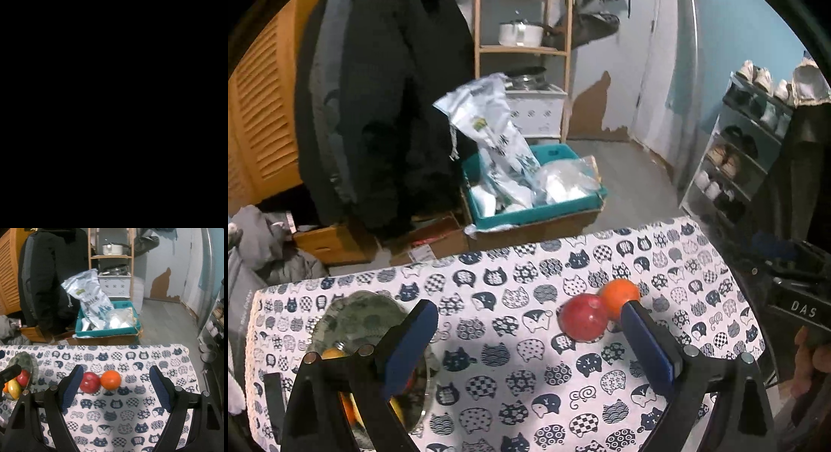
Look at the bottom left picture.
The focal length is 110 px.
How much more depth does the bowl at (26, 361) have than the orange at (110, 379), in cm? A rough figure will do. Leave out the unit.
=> 10
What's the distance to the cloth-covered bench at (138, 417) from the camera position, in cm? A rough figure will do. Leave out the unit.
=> 25
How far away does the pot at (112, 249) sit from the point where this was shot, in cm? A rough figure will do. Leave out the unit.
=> 52
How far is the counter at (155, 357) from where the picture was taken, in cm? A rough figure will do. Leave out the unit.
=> 38
